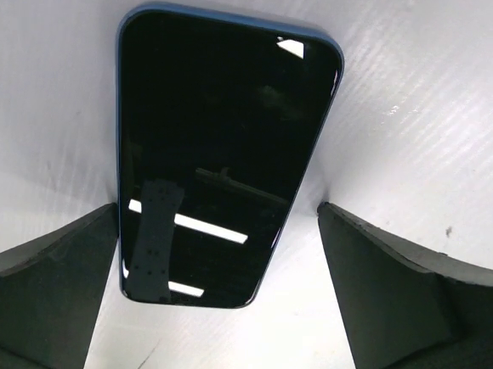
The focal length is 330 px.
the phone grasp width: 7.0 cm
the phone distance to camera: 11.0 cm
